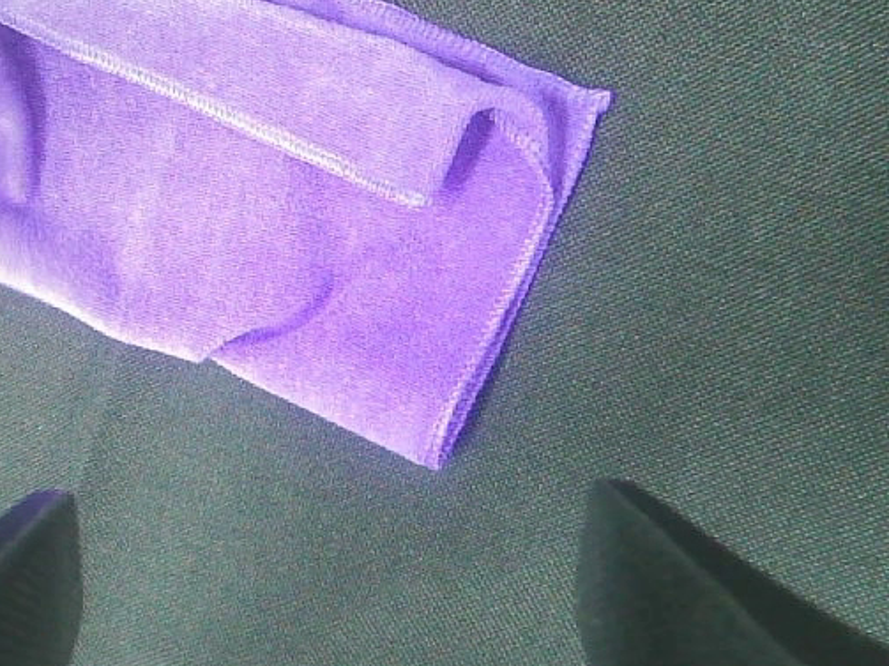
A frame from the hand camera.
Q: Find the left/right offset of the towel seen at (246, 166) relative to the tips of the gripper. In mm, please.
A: Should be 27 mm to the left.
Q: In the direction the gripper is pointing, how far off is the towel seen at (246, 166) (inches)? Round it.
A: That'd be 8 in.
